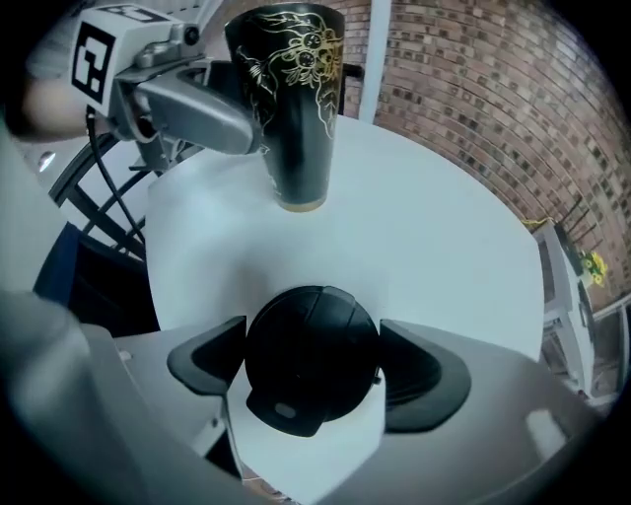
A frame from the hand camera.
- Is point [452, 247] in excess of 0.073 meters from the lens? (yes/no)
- Yes.
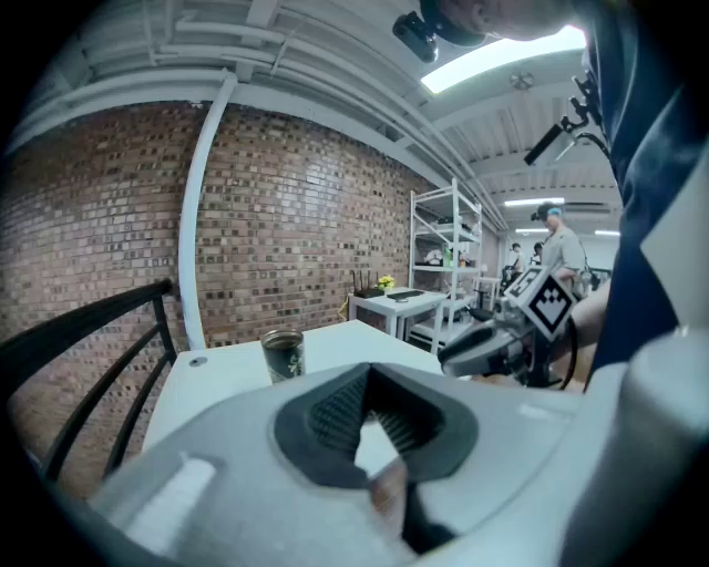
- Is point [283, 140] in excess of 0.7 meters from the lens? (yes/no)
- Yes.
